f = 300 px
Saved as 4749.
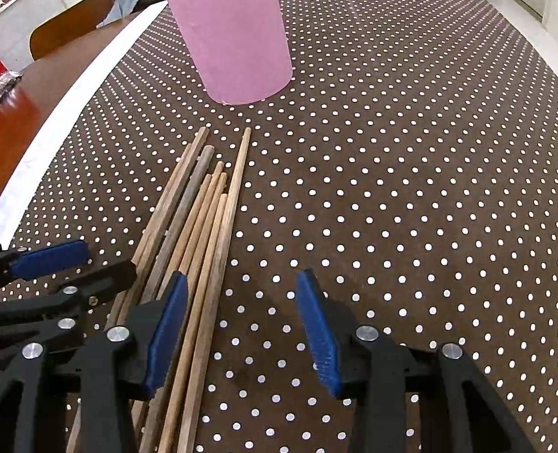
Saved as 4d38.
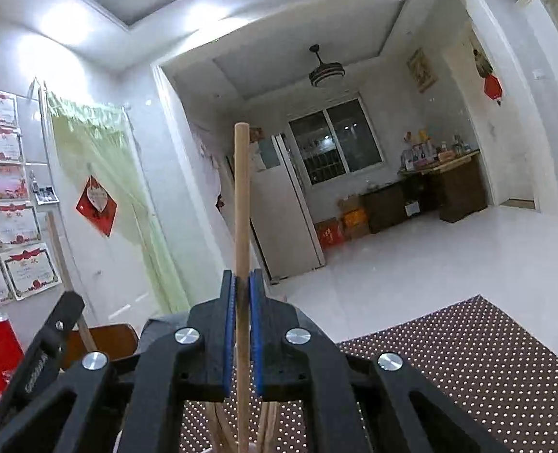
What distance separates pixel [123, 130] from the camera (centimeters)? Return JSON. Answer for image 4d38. {"value_cm": 208.4}
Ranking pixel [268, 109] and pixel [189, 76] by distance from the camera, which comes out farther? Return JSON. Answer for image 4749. {"value": "pixel [189, 76]"}
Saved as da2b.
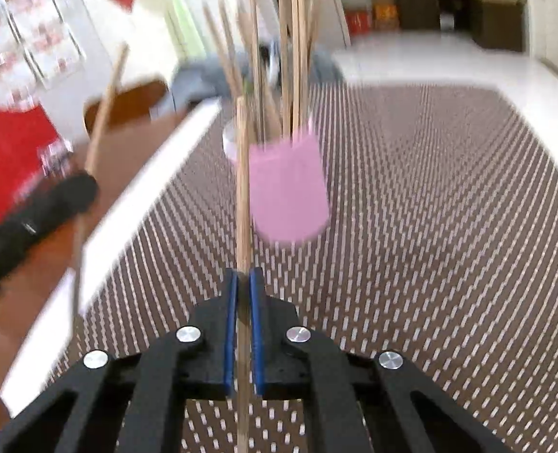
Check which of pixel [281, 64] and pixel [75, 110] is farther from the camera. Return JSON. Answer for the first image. {"value": "pixel [75, 110]"}
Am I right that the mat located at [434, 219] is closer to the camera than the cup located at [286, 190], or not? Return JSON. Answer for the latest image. {"value": false}
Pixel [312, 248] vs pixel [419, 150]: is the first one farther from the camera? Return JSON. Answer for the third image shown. {"value": false}
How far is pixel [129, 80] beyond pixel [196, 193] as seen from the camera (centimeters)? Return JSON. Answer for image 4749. {"value_cm": 10.8}
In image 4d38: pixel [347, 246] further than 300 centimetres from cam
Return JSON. {"value": true}
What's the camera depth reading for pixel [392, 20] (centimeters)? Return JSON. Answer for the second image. {"value_cm": 284.9}
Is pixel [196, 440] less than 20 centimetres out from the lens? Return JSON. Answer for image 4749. {"value": true}
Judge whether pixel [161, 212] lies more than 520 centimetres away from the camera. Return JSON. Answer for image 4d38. {"value": false}
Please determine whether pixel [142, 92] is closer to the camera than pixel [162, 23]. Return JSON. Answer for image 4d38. {"value": false}
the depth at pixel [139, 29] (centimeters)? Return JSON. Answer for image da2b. {"value_cm": 147.5}
